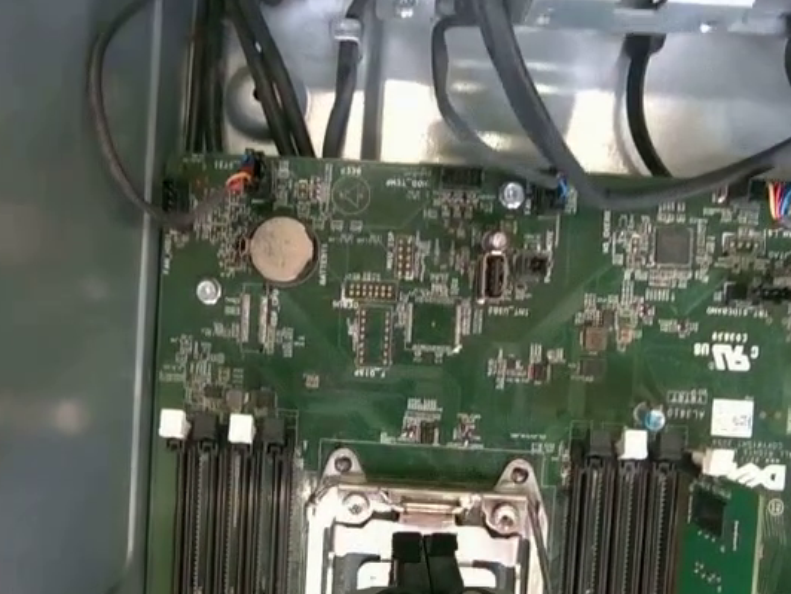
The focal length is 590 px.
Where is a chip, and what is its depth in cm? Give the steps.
Pixel: (672, 238)
Edge pixels: (672, 225), (672, 264)
Apparent span = 264 - 225 = 39 px
Actual span ≈ 1.2 cm
Distance = focal length × actual span / apparent span = 590 × 1.2 / 39 = 18.2 cm
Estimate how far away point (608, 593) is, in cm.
18.4
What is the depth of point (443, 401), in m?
0.187
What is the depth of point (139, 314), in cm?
18.2
